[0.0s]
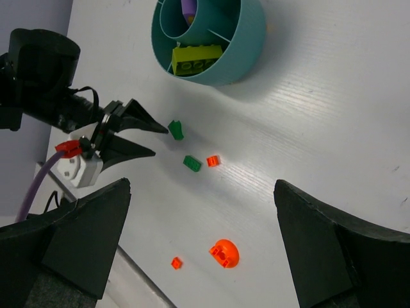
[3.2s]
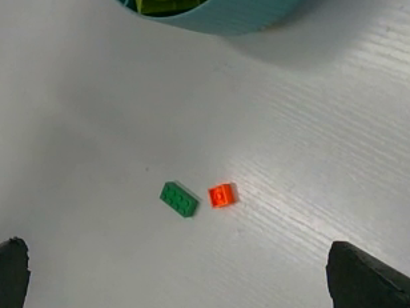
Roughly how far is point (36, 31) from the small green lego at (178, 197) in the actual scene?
265 mm.

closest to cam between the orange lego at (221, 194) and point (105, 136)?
The orange lego at (221, 194).

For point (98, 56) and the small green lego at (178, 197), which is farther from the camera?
Point (98, 56).

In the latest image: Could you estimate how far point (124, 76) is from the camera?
479 mm.

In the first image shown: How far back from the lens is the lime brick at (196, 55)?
315 mm.

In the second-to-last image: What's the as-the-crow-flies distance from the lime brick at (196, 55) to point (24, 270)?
293 mm.

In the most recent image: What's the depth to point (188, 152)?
433 mm.

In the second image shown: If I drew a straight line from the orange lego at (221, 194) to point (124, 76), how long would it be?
152 mm.

